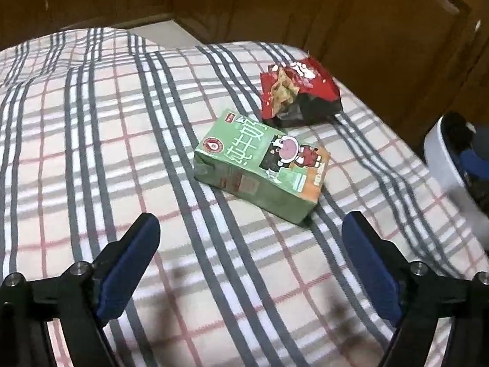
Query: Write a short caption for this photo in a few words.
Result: Green carton and red packet on plaid cloth
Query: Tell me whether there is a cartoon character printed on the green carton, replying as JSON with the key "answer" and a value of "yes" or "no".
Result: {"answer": "yes"}
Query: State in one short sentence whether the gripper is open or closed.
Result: The gripper is open.
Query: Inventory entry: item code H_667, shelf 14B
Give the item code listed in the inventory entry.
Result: H_667
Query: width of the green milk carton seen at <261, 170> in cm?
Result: About 5.6 centimeters
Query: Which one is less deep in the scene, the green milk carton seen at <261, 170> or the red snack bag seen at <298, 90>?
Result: The green milk carton
